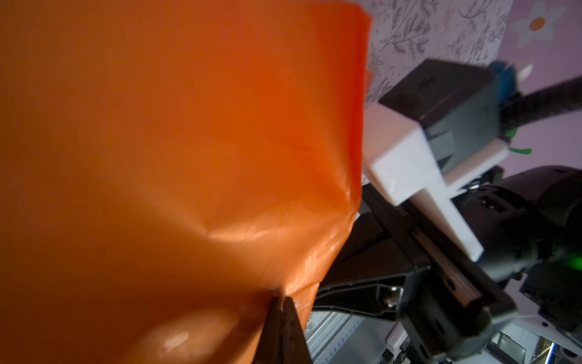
Guess how far pixel (451, 142) is from the lens. [centimetres]
7.4 cm

Guess how far pixel (430, 22) is from the lens. [centimetres]
21.0 cm

Guess how far pixel (221, 324) is from the lens. [centimetres]
8.7 cm

